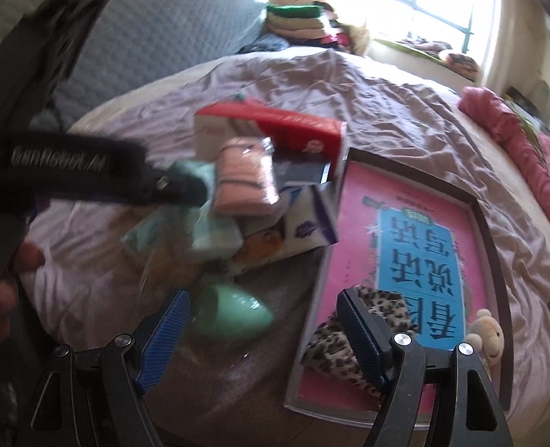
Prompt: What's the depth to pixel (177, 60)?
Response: About 0.72 m from the camera.

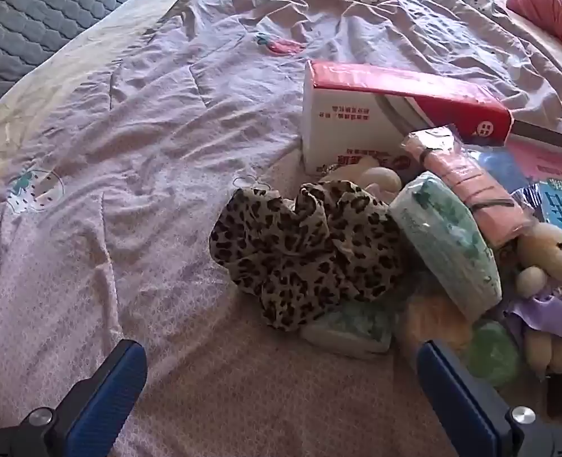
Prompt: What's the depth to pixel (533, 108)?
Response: About 0.36 m from the camera.

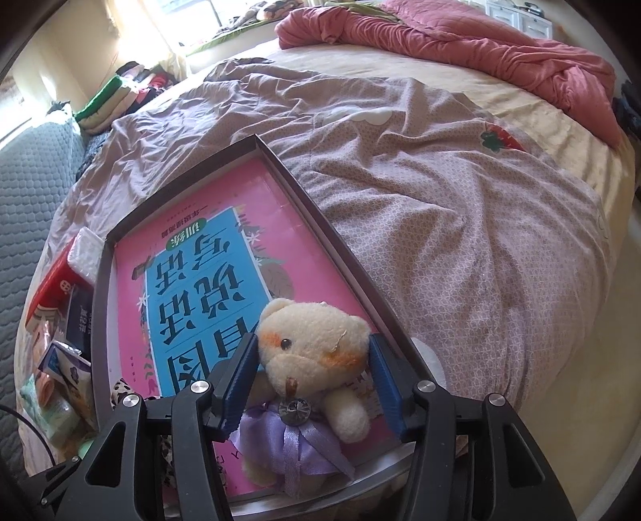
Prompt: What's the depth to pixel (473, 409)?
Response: About 0.06 m from the camera.

